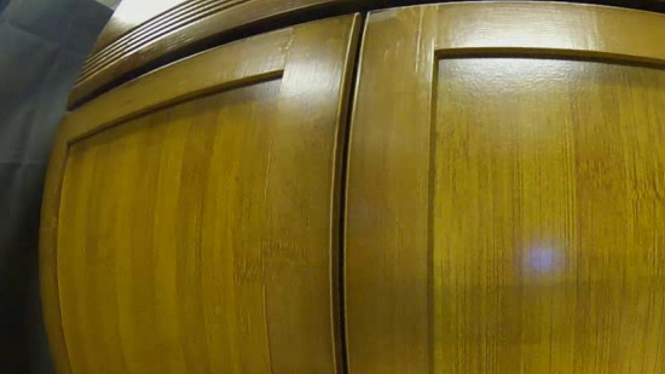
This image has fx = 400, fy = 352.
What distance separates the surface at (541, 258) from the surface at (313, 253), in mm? About 84 millimeters.
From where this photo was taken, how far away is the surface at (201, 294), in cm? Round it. I'd say 18 centimeters.
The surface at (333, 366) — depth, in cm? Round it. 13 centimeters from the camera.
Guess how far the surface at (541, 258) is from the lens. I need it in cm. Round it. The depth is 11 centimeters.
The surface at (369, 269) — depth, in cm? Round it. Estimated at 14 centimeters.
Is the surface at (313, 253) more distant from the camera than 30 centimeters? No.
